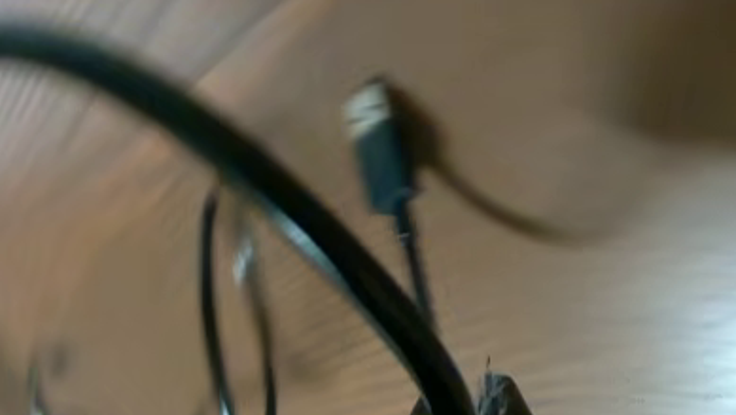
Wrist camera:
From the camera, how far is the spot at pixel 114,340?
Looks like 35.4cm.
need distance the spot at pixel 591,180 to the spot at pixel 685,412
It's about 5.8cm.
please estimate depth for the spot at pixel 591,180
Maybe 13.4cm.
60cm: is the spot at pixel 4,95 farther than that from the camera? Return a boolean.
false
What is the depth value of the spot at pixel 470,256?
The depth is 16.5cm.
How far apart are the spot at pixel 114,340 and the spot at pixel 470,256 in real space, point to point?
~25.7cm
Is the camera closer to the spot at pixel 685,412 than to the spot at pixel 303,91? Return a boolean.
true
